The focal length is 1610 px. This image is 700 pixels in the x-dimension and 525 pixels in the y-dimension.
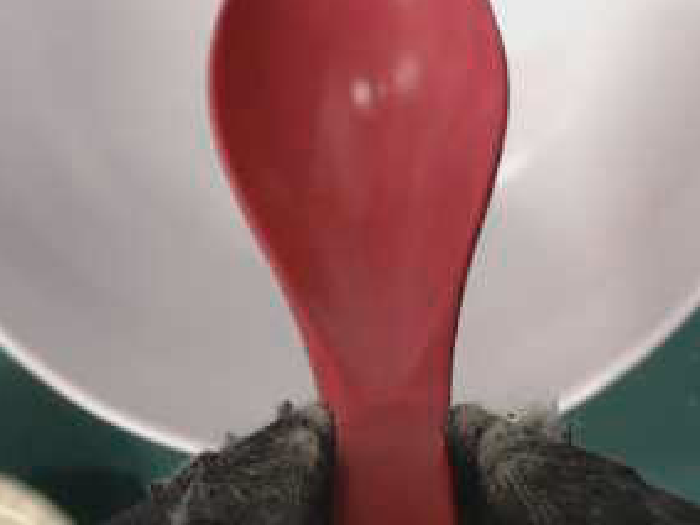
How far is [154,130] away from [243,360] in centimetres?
4.9

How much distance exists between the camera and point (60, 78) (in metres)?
0.278

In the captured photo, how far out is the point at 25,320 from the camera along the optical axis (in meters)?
0.252

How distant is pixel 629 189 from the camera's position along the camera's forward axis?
0.258 metres

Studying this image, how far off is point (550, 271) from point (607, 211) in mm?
13

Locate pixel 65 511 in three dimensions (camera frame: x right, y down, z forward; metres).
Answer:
(-0.057, 0.050, 0.320)

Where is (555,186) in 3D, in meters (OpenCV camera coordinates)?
(0.034, -0.013, 0.271)

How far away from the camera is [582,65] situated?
27.6 centimetres

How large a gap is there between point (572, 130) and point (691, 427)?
0.064 m

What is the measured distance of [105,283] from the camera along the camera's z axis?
265 mm

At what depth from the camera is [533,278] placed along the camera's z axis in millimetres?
261

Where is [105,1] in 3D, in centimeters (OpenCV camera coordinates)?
(-4.3, -4.6, 28.4)

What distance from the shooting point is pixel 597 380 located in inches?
9.26

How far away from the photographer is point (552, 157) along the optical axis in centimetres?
27.5

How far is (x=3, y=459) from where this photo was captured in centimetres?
32.2

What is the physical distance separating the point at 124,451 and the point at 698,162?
0.132 metres

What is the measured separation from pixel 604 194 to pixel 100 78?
0.090 metres
